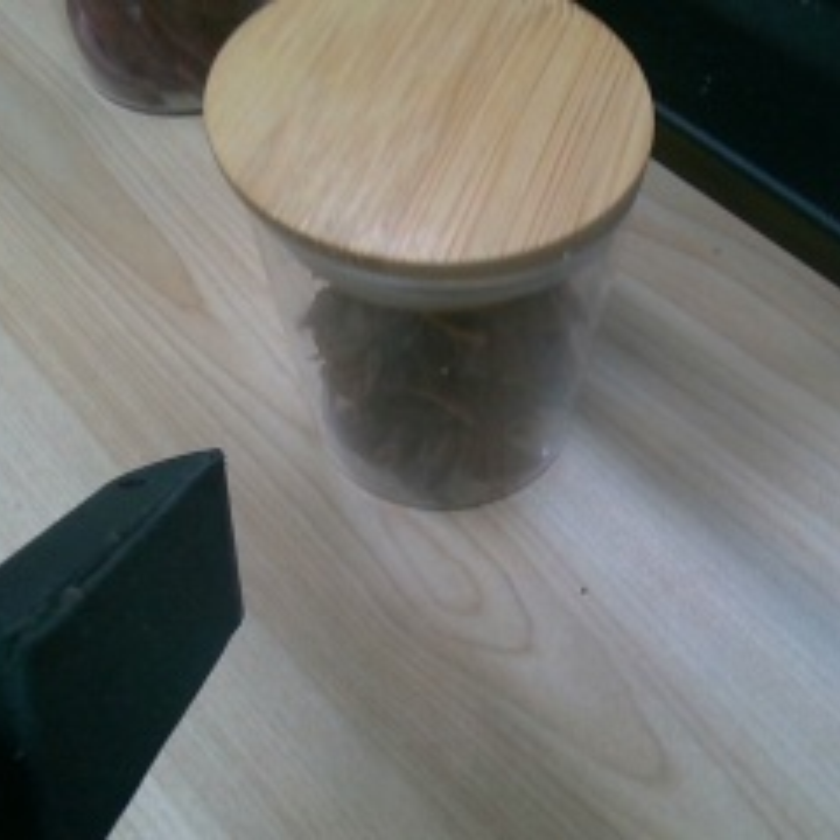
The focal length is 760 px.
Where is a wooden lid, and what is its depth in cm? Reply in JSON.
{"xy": [432, 127], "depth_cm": 11.1}
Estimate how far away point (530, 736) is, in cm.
15.3
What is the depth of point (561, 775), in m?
0.15
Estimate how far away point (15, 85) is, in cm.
22.9
